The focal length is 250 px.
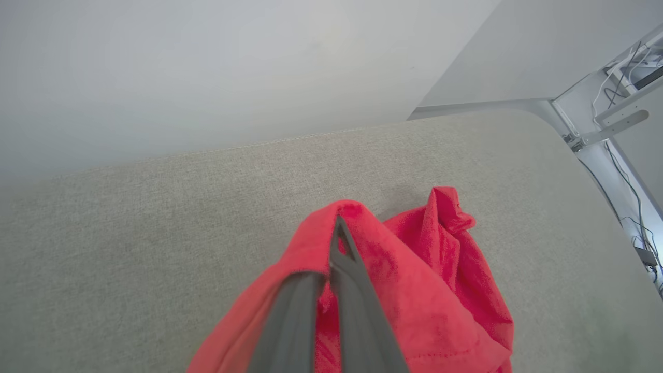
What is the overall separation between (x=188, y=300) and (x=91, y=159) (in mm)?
363

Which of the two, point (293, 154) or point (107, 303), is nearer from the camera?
point (107, 303)

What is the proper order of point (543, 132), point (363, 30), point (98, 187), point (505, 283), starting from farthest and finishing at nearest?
point (543, 132) → point (363, 30) → point (505, 283) → point (98, 187)

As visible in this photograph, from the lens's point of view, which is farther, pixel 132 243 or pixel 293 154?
pixel 293 154

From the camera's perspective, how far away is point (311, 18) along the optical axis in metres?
0.319

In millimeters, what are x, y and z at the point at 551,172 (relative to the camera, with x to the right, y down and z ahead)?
(377, -11, 422)

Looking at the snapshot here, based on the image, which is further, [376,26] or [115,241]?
[376,26]

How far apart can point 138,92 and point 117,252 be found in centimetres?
22.9

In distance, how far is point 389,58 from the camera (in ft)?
1.432

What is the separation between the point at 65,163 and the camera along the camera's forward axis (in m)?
0.382

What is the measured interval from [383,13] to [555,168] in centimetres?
39.4

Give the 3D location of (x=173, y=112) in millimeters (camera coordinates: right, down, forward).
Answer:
(-236, -100, 379)

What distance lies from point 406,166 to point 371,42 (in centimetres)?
20.6

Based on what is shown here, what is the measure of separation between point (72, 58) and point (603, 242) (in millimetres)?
761

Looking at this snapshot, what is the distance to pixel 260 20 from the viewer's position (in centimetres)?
30.0

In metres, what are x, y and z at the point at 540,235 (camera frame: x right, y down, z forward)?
(0.286, 0.077, 0.337)

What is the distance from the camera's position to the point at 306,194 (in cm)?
27.2

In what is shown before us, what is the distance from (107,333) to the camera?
0.176 m

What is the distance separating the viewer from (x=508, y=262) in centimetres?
29.6

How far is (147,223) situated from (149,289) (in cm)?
5.7

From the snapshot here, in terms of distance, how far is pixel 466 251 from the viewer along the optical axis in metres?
0.252

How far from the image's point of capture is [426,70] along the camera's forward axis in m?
0.503

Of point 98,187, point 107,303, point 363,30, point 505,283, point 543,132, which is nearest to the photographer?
point 107,303
